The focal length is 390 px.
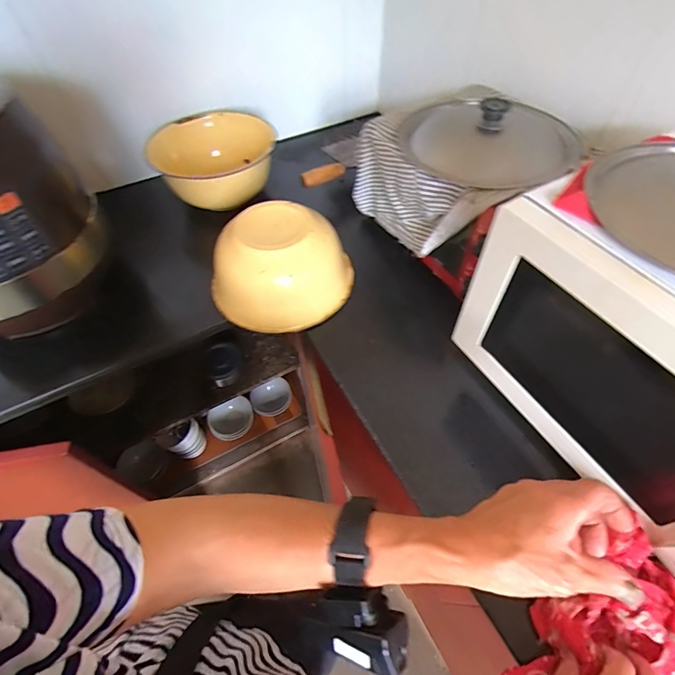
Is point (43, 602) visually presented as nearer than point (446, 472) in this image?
Yes

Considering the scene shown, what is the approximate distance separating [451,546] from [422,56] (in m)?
1.054

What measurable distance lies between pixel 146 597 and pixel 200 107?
959 mm

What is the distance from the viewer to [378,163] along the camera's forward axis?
0.635 meters

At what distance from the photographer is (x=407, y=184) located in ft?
1.878

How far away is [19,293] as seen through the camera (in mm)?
528

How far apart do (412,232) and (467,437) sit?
0.339 metres

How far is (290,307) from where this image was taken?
608mm

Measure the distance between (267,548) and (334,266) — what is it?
441 millimetres

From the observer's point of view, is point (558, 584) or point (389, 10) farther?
point (389, 10)

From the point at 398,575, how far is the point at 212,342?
81.5cm

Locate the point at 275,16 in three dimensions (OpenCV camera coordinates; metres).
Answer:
(-0.131, -0.676, 0.815)

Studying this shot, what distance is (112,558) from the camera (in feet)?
0.731

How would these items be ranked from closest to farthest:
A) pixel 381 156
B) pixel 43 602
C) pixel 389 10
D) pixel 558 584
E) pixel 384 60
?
1. pixel 43 602
2. pixel 558 584
3. pixel 381 156
4. pixel 389 10
5. pixel 384 60

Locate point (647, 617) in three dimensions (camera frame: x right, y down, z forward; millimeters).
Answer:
(284, 257, 355)

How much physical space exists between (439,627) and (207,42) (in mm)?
1395

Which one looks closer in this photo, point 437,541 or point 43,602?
point 43,602

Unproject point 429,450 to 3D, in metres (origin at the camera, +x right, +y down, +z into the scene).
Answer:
(0.125, 0.153, 0.527)

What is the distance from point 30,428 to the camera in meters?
0.868

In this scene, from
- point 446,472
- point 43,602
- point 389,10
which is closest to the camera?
point 43,602

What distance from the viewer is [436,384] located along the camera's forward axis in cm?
56.0

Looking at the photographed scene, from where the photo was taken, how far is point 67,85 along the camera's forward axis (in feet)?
2.392

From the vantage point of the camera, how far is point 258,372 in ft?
3.321
